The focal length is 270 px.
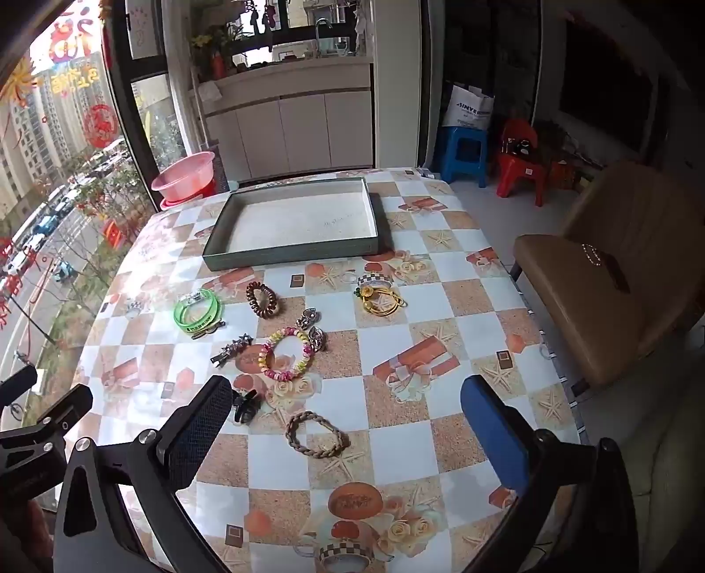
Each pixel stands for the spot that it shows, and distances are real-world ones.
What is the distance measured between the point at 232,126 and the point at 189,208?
128.5 centimetres

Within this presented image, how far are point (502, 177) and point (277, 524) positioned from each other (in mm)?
2076

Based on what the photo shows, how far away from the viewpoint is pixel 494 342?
315 mm

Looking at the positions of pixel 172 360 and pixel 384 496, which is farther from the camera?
pixel 172 360

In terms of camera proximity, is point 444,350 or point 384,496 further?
point 444,350

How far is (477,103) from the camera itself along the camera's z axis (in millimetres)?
1179

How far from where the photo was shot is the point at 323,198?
545 mm

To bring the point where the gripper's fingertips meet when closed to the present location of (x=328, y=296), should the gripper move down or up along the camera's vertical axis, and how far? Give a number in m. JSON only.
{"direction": "up", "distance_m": 0.043}

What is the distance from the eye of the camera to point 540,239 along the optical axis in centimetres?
63.4

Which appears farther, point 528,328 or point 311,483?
point 528,328

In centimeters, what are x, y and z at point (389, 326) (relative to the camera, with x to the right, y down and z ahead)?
(5.6, 3.2, 34.4)

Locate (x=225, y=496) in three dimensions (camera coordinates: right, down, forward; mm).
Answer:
(-127, 208, 212)

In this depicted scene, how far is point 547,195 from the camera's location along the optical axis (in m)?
1.640

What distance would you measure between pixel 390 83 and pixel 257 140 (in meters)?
0.932

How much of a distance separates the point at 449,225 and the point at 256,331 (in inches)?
15.19

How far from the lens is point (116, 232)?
956 mm

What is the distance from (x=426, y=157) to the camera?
5.124ft

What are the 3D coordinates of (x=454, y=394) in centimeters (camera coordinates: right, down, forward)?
(12.4, 10.6, 27.8)

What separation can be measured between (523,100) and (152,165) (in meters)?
2.680

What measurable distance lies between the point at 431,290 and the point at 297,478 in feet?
0.981

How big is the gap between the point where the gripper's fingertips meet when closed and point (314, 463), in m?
0.173

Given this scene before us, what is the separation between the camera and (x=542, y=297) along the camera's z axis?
1.829 ft

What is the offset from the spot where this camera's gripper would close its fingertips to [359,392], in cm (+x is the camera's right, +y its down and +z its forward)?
(1.5, 6.5, 16.2)

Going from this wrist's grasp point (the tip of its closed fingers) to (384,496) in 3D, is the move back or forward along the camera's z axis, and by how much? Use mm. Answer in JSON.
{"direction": "forward", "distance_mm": 82}

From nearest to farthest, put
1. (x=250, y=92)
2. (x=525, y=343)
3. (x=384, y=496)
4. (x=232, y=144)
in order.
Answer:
(x=384, y=496) → (x=525, y=343) → (x=250, y=92) → (x=232, y=144)

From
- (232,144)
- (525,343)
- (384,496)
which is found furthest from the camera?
(232,144)

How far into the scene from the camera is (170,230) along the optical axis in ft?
1.739
